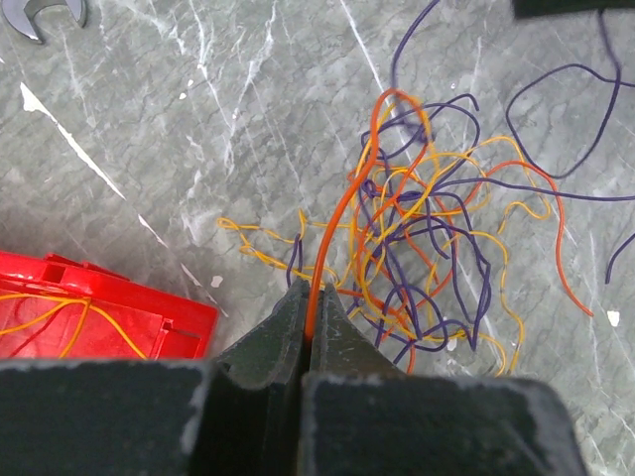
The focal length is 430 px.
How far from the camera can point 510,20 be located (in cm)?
30.5

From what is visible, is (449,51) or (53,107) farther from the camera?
(449,51)

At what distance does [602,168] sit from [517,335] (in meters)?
0.132

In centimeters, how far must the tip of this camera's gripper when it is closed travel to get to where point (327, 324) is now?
4.8

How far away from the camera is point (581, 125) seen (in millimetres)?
288

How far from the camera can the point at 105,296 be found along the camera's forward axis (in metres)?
0.174

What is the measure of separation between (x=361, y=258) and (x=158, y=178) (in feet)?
0.435

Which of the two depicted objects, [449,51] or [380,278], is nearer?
[380,278]

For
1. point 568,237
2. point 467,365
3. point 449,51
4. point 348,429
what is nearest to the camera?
point 348,429

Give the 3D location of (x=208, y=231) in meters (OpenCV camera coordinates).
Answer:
(-0.064, -0.004, 0.258)

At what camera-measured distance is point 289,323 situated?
10.2cm

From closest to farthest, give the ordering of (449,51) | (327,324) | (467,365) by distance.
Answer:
1. (327,324)
2. (467,365)
3. (449,51)

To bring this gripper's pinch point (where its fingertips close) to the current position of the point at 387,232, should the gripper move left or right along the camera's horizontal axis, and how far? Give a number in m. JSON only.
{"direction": "right", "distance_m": 0.043}

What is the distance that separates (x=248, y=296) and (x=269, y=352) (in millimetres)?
168

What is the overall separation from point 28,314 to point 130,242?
0.065m

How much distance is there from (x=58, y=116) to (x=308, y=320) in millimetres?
247

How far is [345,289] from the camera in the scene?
0.254 metres

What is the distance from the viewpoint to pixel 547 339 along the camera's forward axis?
0.828 feet

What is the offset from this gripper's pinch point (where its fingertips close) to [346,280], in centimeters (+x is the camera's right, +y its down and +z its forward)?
(1.7, 0.7, 10.5)

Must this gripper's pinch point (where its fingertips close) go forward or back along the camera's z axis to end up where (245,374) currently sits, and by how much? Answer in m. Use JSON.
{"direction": "back", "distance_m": 0.076}

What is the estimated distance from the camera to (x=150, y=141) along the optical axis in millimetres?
269

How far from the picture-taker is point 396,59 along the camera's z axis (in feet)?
0.957

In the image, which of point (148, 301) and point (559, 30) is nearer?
point (148, 301)

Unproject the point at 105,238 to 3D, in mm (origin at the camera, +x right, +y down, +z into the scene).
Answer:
(-123, 0, 253)

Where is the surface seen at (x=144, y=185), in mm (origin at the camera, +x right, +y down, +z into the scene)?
(-104, -31, 262)

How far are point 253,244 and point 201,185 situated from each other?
4.8cm

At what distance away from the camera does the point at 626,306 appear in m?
0.259
